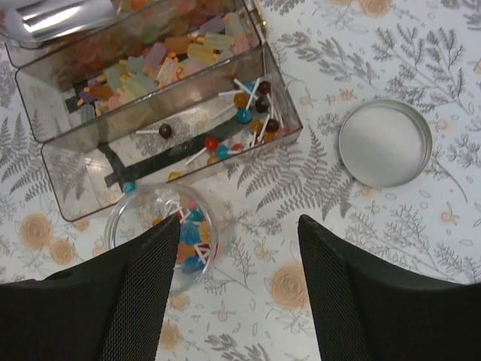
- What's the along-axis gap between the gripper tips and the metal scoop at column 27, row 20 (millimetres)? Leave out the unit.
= 188
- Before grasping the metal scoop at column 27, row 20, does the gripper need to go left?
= yes
